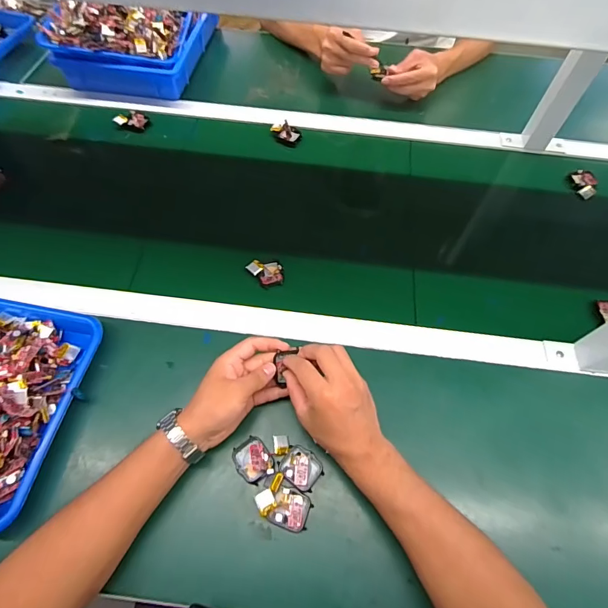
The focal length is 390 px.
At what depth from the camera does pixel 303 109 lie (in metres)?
0.795

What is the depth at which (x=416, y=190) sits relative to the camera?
37.99 inches

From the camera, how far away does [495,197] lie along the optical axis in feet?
2.704

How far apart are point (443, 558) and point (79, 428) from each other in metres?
0.416

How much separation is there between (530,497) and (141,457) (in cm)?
42.4

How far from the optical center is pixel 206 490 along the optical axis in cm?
42.9

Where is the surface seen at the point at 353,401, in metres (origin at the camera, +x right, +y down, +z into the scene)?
(0.050, 0.098, 0.391)

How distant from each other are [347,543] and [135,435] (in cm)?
26.9

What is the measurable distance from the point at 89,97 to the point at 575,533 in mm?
1019

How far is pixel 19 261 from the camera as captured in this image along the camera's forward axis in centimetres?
60.7

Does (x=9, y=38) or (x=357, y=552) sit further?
(x=9, y=38)

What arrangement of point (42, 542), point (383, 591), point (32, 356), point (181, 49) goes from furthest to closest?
1. point (181, 49)
2. point (32, 356)
3. point (383, 591)
4. point (42, 542)

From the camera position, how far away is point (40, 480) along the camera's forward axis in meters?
0.430

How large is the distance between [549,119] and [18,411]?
883mm

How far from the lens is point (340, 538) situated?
412mm

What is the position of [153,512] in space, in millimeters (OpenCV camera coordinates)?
(-156, 217, 404)

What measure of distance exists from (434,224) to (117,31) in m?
0.775

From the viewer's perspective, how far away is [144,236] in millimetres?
746

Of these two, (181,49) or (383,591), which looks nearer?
(383,591)

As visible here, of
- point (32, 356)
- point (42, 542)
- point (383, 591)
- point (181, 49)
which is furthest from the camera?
point (181, 49)

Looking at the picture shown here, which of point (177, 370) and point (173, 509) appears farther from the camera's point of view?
point (177, 370)

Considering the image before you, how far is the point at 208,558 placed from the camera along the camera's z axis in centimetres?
40.2

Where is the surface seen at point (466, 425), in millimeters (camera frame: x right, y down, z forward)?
(199, 148, 477)
